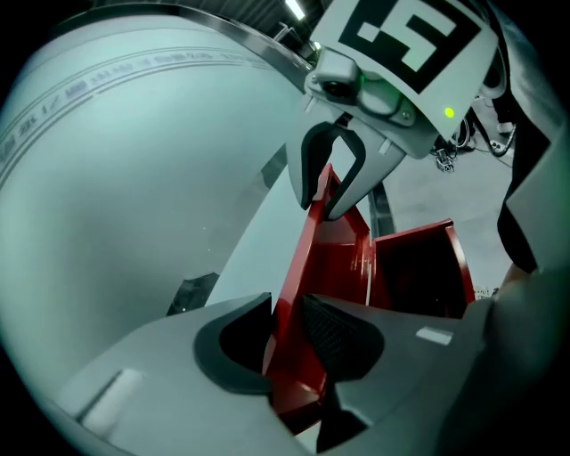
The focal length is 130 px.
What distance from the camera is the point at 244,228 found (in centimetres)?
23.7

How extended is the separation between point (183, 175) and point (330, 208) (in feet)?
0.758

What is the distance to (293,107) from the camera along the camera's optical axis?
20.89 inches

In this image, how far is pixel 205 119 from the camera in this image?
22.5 centimetres

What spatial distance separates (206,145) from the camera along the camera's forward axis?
8.61 inches

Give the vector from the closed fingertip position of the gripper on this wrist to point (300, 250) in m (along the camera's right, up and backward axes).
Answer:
(0.005, 0.033, -0.004)

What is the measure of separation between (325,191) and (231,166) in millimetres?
205

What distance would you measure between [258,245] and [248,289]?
0.080 m

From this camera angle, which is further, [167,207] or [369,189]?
[167,207]

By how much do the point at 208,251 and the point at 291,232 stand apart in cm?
17.8

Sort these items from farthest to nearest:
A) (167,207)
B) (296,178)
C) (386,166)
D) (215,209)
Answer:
(215,209) > (167,207) > (296,178) > (386,166)

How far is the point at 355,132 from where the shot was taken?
0.254 feet

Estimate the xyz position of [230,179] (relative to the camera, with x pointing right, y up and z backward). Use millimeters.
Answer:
(-106, 91, -240)

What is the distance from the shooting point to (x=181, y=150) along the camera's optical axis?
0.605 feet

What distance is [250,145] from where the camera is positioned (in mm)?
295

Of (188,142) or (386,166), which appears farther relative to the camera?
(188,142)

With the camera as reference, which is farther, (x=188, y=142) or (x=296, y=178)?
(x=188, y=142)

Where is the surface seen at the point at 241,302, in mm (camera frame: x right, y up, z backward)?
(-27, -48, -75)

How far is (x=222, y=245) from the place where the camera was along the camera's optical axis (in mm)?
204

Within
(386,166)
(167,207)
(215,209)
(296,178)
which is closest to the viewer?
(386,166)

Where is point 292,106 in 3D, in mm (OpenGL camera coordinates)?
(37, 592, -527)

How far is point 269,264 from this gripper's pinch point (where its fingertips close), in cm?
14.4

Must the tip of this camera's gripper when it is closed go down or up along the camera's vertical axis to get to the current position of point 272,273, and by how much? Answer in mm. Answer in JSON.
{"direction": "down", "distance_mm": 37}

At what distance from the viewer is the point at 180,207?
173mm

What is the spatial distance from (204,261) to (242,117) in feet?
1.229

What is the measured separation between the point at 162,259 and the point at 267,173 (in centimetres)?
27.2

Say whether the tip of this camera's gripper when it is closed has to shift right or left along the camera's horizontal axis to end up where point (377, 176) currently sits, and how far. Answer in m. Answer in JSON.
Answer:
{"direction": "right", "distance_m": 0.063}
